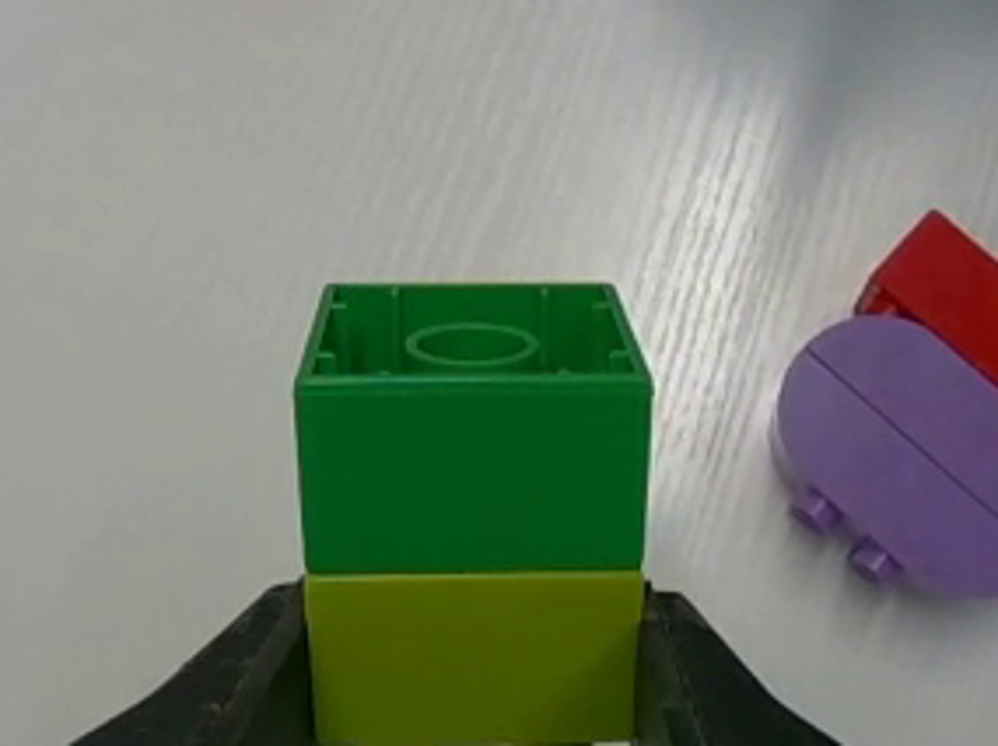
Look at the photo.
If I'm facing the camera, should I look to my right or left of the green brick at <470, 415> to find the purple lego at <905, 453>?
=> left
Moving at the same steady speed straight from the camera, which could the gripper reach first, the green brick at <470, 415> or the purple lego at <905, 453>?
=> the green brick
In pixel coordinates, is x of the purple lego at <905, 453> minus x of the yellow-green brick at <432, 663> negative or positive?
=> positive
